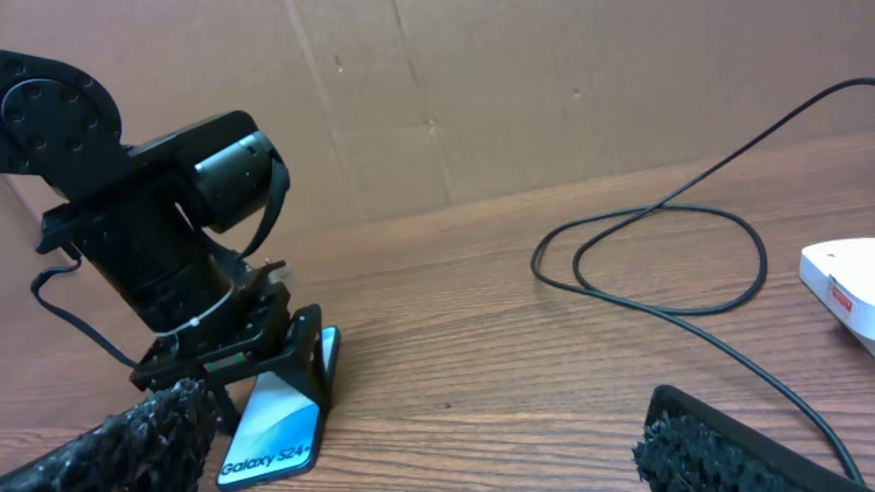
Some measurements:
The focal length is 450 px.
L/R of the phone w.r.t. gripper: left
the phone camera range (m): 0.33
